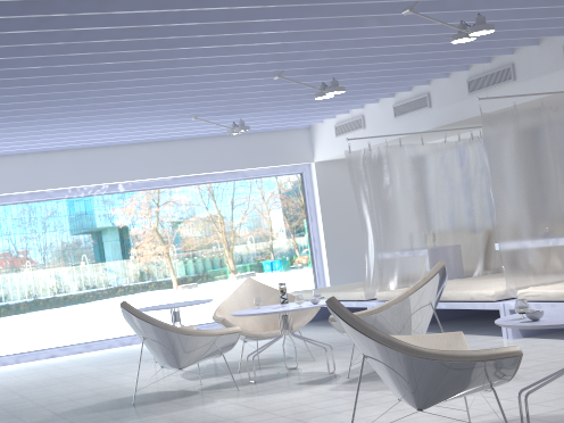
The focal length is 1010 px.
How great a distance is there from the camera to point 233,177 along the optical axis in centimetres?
1302

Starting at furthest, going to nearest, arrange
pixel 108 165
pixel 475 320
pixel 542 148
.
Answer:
pixel 108 165 → pixel 475 320 → pixel 542 148

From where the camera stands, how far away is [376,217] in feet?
34.4

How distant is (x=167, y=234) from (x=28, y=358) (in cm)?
324

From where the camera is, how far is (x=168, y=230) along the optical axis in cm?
1431

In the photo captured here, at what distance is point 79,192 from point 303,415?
272 inches

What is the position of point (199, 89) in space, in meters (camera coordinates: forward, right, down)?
(8.98, -0.73, -1.07)

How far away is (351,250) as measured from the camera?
44.3 ft

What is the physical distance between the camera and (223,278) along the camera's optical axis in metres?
14.6

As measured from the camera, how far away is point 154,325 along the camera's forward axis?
708 centimetres

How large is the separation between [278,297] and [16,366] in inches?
156

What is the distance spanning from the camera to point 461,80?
1031 cm

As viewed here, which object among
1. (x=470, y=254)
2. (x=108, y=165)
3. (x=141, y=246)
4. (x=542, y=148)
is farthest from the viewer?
(x=141, y=246)

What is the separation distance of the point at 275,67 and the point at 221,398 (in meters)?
2.96

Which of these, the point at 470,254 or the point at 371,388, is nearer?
the point at 371,388

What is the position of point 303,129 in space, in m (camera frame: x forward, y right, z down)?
(13.33, 0.27, -1.07)

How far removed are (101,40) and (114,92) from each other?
2.20 metres

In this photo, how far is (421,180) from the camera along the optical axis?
10.6 m

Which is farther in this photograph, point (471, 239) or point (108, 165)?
point (108, 165)

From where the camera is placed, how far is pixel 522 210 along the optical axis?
27.9 feet

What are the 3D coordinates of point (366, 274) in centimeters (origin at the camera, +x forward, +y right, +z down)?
(1040, 87, 65)

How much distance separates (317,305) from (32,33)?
281 cm

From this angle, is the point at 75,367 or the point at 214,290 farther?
the point at 214,290
